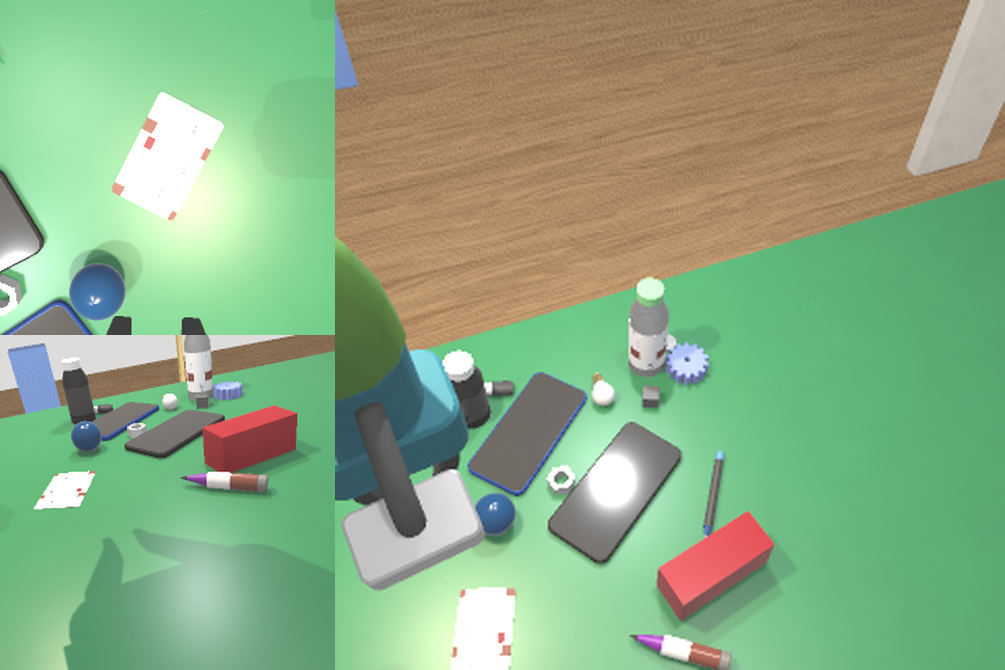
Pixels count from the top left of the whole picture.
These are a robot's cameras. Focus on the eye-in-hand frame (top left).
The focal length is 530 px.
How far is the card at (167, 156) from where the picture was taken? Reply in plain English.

Looks like 40.5cm.

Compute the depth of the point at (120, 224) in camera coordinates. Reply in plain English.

Close to 41.7cm.

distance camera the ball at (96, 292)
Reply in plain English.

Around 38.5cm.

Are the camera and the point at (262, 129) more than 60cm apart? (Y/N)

N

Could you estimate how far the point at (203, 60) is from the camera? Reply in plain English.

39.1cm from the camera.

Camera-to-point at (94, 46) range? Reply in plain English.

Close to 38.9cm.

